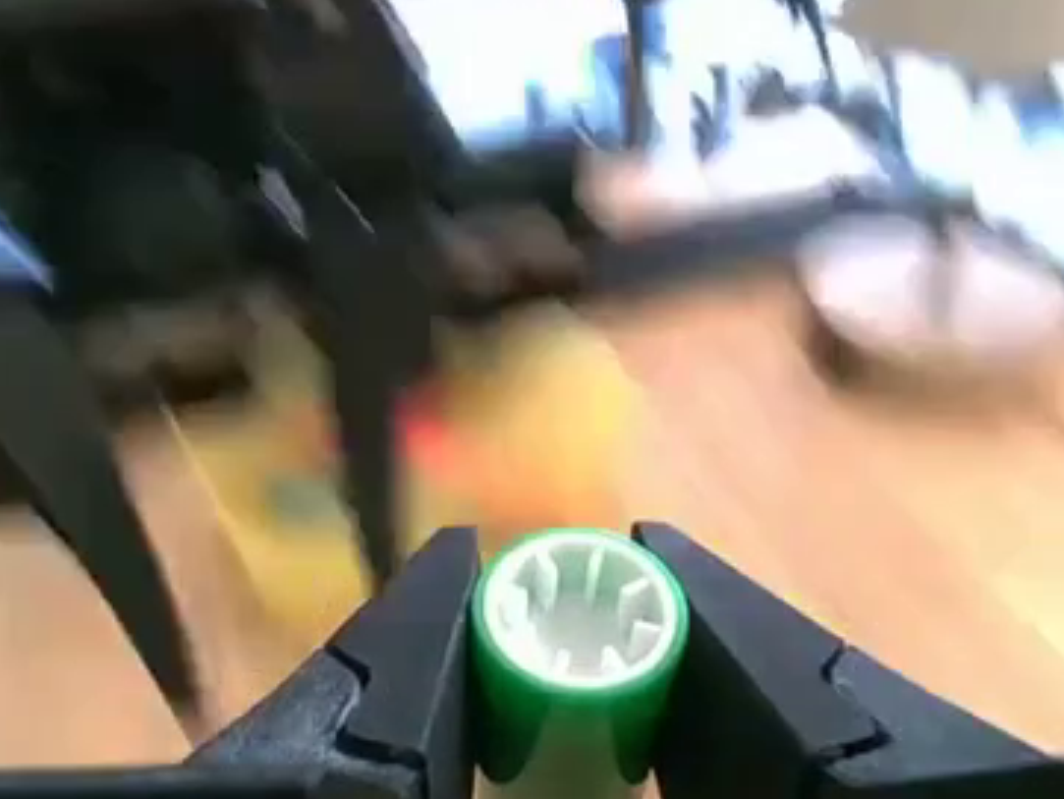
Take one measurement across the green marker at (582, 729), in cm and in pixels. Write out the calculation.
Real span: about 1.5 cm
Edge pixels: (481, 729), (652, 729)
Span in the image = 652 - 481 = 171 px
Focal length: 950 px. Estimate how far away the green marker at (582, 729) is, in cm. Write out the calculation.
Distance = focal length * real span / span in the image = 950 * 1.5 / 171 = 8.3 cm
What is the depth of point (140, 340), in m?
0.194
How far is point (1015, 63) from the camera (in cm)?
37.9
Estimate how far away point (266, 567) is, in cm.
37.1
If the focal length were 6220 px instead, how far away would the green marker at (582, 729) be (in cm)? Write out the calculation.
Distance = focal length * real span / span in the image = 6220 * 1.5 / 171 = 54.6 cm
